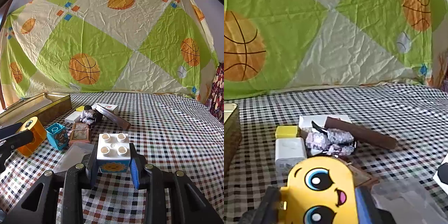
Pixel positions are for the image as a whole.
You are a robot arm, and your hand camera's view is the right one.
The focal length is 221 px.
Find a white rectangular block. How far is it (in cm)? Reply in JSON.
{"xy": [288, 151], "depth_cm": 25.8}
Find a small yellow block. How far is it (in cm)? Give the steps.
Location: (287, 132)
Opposite edges: (275, 133), (299, 130)
Span in pixels = √((299 - 275)² + (133 - 130)²) = 24 px
Real span ≈ 3.2 cm
Depth = focal length × real span / span in pixels = 221 × 3.2 / 24 = 29.5 cm
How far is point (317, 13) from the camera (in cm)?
45.6
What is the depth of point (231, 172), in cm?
24.9
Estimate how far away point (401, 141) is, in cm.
32.9
